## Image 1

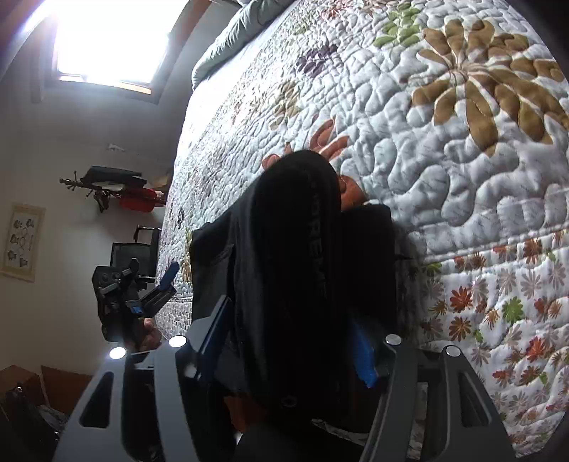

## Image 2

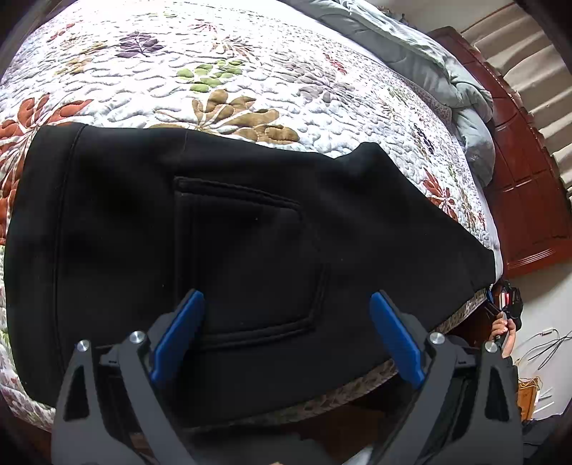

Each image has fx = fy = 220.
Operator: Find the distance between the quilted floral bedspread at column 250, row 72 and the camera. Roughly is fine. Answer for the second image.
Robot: The camera is 0.2 m from the quilted floral bedspread at column 250, row 72.
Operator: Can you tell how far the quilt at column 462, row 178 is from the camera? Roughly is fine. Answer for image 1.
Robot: The camera is 0.1 m from the quilt at column 462, row 178.
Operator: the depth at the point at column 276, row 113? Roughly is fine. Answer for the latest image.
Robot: 0.2 m, roughly.
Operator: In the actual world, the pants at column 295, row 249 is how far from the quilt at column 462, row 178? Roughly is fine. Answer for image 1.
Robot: Close to 0.1 m.
